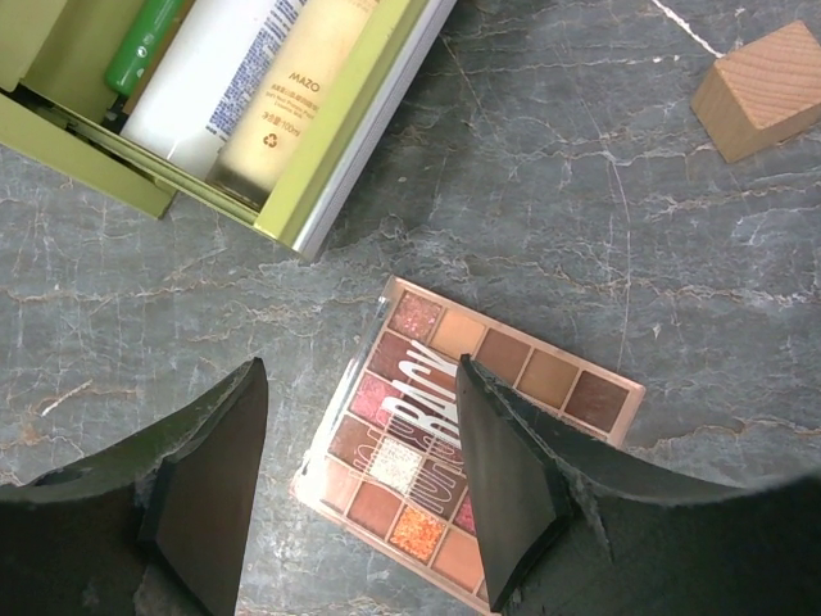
If the robot shifts sideways to the camera's right, does it go away from or toward the small wooden cube at pixel (775, 84)?
Toward
In Hebrew reading order, which of the beige bottle at pixel (258, 150) or the palette at pixel (382, 481) would be read first?
The palette
Viewed in portrait after a clockwise quarter-turn, does the drawer at pixel (99, 154) lie toward the top or bottom?
Top
If a laser pointer's dot moved from the palette at pixel (382, 481) to the small wooden cube at pixel (775, 84) on a screen displaying this picture, would it travel left or right?
Right
Viewed upside down, would the palette at pixel (382, 481) look lower in the photo than the small wooden cube at pixel (775, 84)?
No
To bring the drawer at pixel (99, 154) to the middle of the view, should the image content be dragged right or left?
Right
